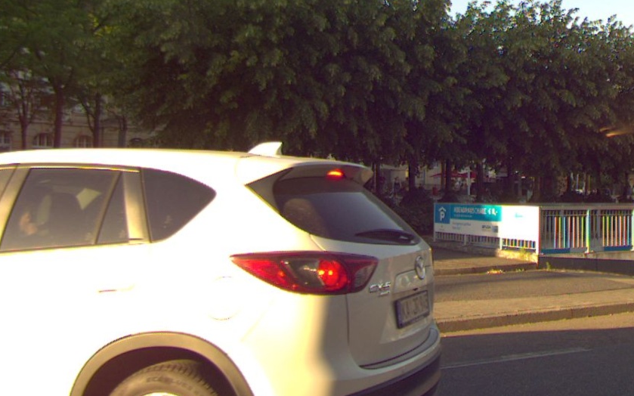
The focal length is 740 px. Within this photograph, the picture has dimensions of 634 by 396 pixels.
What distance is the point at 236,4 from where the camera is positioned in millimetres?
17528

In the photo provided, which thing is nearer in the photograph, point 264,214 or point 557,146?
point 264,214

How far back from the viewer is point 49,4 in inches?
1302

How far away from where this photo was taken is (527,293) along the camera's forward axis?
994 cm

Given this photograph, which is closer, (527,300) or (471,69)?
(527,300)

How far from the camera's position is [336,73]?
62.7 ft

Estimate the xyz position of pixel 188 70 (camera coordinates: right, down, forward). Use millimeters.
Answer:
(-2802, -2743, 17284)

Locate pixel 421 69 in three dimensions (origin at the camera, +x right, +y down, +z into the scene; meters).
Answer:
(3.10, -3.66, 21.92)

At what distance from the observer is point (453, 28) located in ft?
71.2

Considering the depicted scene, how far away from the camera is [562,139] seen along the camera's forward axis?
77.0ft

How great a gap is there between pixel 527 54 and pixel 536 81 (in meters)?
0.86

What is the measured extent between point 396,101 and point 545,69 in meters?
6.72

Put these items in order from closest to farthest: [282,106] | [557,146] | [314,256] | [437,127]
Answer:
1. [314,256]
2. [282,106]
3. [437,127]
4. [557,146]

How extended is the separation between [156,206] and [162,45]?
13.7 meters

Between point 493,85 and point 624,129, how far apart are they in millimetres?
5330

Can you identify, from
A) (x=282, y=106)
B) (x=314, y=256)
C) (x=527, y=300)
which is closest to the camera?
(x=314, y=256)

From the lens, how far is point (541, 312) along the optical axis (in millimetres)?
9074

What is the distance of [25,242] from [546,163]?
2258 cm

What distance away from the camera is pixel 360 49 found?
2021 centimetres

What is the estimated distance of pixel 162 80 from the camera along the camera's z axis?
63.3ft

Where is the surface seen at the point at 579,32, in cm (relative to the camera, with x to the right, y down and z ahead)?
(898, -549, 2439)

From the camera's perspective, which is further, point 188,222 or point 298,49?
point 298,49

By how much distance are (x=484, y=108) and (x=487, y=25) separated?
2540mm
